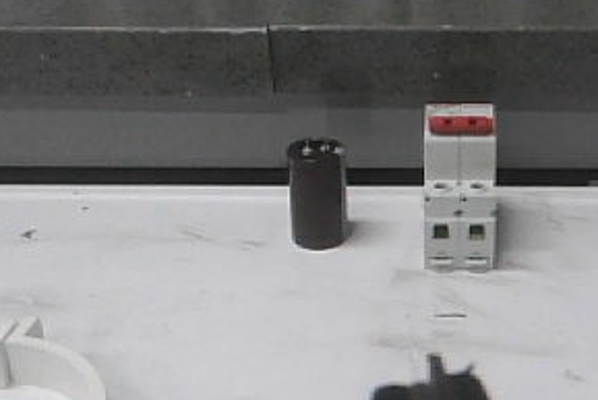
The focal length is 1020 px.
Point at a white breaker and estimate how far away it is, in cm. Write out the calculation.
Pixel: (460, 189)
Endpoints: (460, 104), (460, 268)
Size in the image = 268 - 104 = 164 px
True size ~ 8.0 cm
Distance = focal length * true size / size in the image = 1020 * 8.0 / 164 = 49.8 cm
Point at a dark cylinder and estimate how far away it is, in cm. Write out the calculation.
Pixel: (313, 193)
Endpoints: (315, 137), (321, 249)
Size in the image = sqrt((321 - 315)**2 + (249 - 137)**2) = 112 px
True size ~ 5.7 cm
Distance = focal length * true size / size in the image = 1020 * 5.7 / 112 = 51.9 cm
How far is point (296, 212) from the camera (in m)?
0.519
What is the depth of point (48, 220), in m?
0.561
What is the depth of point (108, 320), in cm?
47.3
